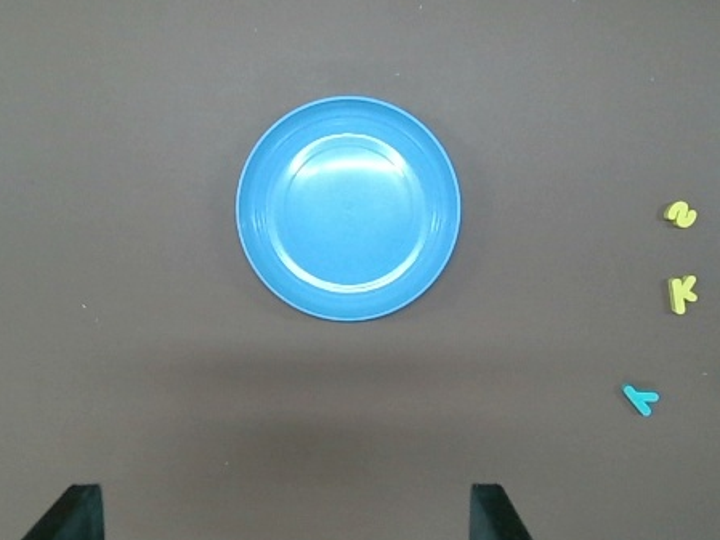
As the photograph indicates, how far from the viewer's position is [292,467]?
1.942 ft

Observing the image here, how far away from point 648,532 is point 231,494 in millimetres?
399

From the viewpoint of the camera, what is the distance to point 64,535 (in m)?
0.126

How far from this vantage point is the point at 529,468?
0.596m

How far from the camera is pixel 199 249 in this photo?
572 millimetres

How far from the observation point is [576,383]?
590mm

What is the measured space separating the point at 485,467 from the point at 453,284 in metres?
0.177

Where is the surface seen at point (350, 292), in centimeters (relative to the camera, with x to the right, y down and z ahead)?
(-0.9, 2.0, 56.5)

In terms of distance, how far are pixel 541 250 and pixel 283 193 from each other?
0.793 feet

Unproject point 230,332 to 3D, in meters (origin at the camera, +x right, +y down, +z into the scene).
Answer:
(-0.122, 0.059, 0.580)

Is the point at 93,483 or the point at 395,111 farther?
the point at 93,483

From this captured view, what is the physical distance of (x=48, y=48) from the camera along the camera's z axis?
553mm

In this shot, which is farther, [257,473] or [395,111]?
[257,473]

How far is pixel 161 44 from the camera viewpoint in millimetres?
555

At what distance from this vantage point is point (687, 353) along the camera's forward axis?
1.934 feet

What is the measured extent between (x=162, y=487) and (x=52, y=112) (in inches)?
14.60

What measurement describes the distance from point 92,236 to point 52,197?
52mm

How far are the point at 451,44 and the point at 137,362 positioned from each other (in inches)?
16.33

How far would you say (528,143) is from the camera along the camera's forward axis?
1.871ft

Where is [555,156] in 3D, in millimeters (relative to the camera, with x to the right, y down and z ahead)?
(177, -104, 572)
